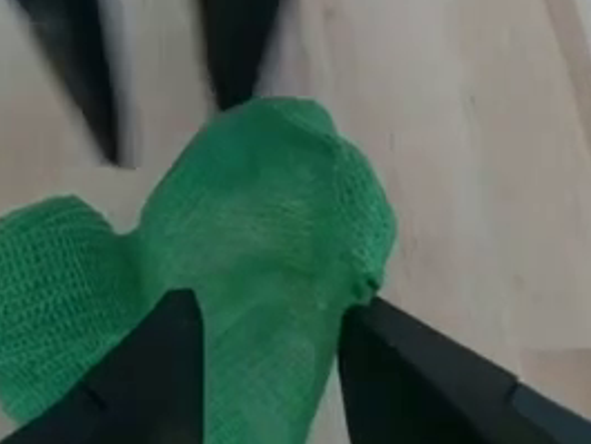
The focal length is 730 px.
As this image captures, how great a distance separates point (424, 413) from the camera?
0.252 ft

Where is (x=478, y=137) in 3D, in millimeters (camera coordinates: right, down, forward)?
(59, -28, 245)

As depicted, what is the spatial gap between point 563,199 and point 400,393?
7.08 inches

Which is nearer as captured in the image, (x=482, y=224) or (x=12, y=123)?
(x=12, y=123)

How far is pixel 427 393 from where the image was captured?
0.249ft

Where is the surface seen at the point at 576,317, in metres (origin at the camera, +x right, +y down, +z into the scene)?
(0.083, 0.029, 0.230)

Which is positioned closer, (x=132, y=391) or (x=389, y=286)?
(x=132, y=391)

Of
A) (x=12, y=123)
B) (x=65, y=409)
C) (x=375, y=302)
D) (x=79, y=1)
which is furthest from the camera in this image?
(x=12, y=123)

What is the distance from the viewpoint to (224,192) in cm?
13.7

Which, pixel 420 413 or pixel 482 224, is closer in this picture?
pixel 420 413

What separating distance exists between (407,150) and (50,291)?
13.1 centimetres

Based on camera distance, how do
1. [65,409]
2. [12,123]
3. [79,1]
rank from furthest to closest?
[12,123]
[79,1]
[65,409]

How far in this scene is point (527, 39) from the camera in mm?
267

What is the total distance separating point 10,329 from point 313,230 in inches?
2.57

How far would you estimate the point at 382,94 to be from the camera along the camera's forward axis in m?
0.241

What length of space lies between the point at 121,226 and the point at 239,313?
0.084 metres

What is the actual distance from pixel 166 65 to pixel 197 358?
0.154 m

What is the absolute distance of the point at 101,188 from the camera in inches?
7.92

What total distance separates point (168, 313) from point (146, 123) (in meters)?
0.129

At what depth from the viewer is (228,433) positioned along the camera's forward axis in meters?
0.124

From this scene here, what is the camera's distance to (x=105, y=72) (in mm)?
141

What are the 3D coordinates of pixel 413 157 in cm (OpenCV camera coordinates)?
(3.6, -2.1, 23.5)

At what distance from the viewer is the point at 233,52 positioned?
15.5 centimetres
